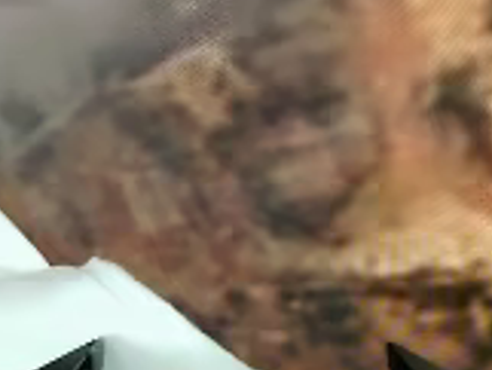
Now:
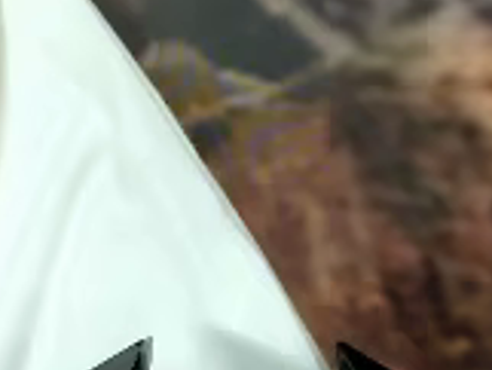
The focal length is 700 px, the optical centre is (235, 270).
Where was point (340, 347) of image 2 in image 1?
on the gripper
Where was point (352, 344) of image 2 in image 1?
on the gripper
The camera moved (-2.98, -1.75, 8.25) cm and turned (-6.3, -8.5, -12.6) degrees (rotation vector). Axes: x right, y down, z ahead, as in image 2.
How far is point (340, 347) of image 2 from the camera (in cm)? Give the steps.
In image 1: it moves with the camera, so can't triangulate
Depth by eye ~ 19.3 cm
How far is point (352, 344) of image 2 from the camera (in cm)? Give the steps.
In image 1: it moves with the camera, so can't triangulate
Depth by eye ~ 19.5 cm
